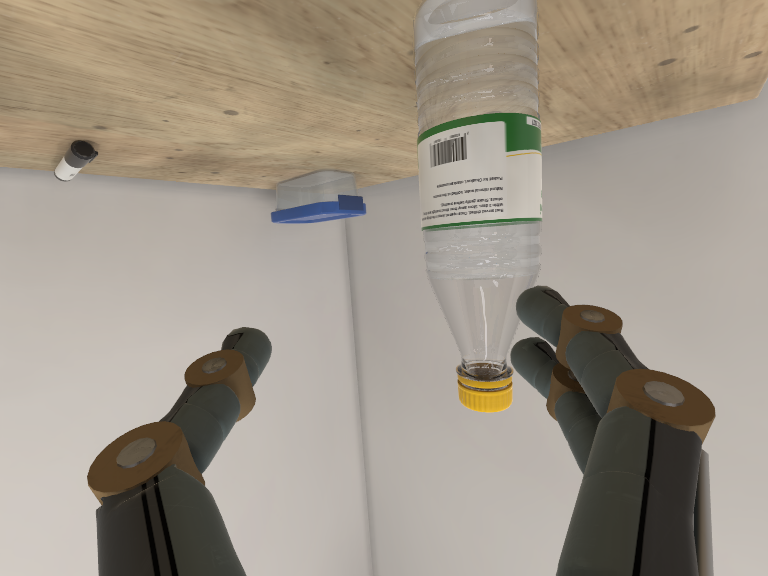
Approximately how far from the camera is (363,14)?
18.1 centimetres

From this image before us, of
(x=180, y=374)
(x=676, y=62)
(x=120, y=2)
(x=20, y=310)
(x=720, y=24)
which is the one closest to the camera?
(x=120, y=2)

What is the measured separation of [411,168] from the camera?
21.99 inches

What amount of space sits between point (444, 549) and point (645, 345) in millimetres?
616

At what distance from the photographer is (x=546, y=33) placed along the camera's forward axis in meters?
0.209

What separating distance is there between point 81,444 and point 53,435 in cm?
3.6

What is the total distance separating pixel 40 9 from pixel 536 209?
25.2 cm

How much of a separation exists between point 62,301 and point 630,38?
65.5 centimetres

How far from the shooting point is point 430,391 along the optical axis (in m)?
0.731

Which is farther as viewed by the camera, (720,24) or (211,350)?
(211,350)

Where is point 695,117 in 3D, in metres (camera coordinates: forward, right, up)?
(0.414, 0.370, 0.202)

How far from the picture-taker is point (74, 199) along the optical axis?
46.8 cm

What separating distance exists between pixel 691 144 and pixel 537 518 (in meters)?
0.618

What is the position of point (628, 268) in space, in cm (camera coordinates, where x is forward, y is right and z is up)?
(47.7, 33.5, 2.7)

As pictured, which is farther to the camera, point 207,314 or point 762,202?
point 207,314

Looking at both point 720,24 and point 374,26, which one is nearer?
point 374,26

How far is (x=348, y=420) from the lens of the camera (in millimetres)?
861

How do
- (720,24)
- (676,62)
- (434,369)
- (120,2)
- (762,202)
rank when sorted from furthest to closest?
(434,369)
(762,202)
(676,62)
(720,24)
(120,2)

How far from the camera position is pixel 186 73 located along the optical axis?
226mm

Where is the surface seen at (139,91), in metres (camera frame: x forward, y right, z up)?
(0.246, -0.173, 0.139)

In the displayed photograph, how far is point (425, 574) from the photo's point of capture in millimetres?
814

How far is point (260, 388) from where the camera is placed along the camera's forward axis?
2.233 feet

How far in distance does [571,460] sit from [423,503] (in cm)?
37.5
